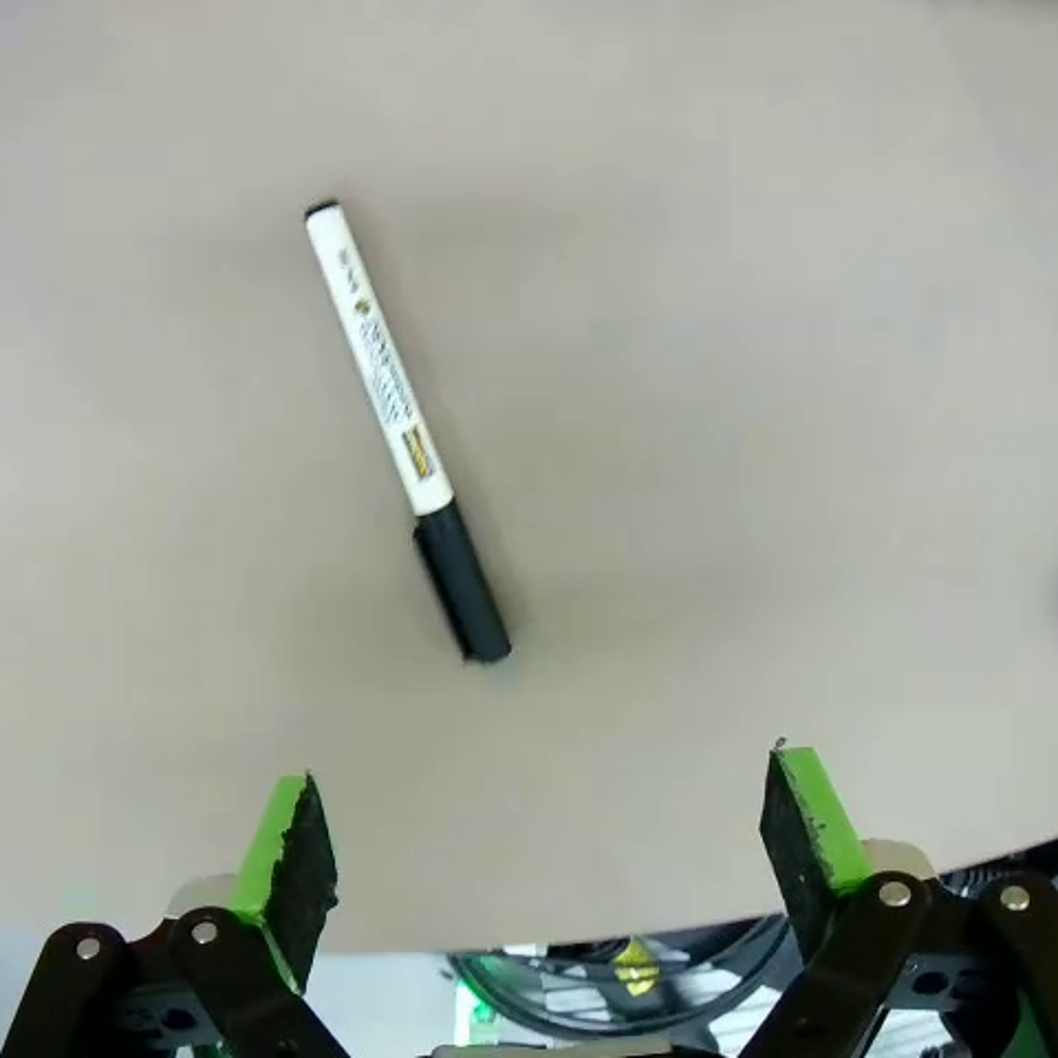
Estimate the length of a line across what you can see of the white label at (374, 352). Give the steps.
Real size ≈ 8.9 cm
Opposite edges: (319, 210), (435, 507)
Size in the image = sqrt((435 - 319)^2 + (507 - 210)^2) = 319 px
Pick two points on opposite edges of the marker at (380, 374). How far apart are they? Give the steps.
Real size ≈ 14.0 cm
Opposite edges: (317, 206), (488, 662)
Size in the image = sqrt((488 - 317)^2 + (662 - 206)^2) = 487 px
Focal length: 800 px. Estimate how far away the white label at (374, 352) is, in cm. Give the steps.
Depth = focal length * real size / size in the image = 800 * 8.9 / 319 = 22.3 cm
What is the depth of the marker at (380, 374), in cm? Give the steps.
Depth = focal length * real size / size in the image = 800 * 14.0 / 487 = 23.0 cm
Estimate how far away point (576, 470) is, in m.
0.227
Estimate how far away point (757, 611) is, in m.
0.242
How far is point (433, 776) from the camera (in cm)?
26.3
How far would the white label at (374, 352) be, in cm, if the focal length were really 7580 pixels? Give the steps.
Depth = focal length * real size / size in the image = 7580 * 8.9 / 319 = 211.5 cm
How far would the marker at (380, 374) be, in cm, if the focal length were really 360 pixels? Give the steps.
Depth = focal length * real size / size in the image = 360 * 14.0 / 487 = 10.3 cm
